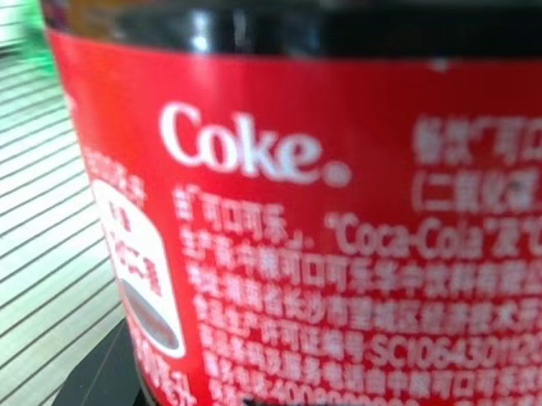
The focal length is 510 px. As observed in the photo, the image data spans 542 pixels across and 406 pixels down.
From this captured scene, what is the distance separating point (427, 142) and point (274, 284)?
0.78 inches

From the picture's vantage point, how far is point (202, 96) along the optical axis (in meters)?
0.04

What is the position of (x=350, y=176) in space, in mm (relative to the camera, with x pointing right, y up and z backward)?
(7, 2, -42)

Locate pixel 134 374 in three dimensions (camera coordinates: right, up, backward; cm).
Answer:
(-1.8, -2.3, -6.8)

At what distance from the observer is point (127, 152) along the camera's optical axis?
5.1 cm

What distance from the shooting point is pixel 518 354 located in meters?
0.05

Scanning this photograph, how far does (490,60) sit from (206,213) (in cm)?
2.8

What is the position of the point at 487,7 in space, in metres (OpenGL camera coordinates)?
(0.016, 0.015, -0.037)

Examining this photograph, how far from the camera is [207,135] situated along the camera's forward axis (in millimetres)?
45

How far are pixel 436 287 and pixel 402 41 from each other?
2.2 centimetres

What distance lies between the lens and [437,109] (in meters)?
0.04

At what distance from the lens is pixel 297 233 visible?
4.5 cm

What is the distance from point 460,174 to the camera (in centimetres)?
4.0

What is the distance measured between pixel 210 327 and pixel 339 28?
33 millimetres

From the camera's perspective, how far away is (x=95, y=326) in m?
0.31

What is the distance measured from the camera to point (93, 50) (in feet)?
0.16
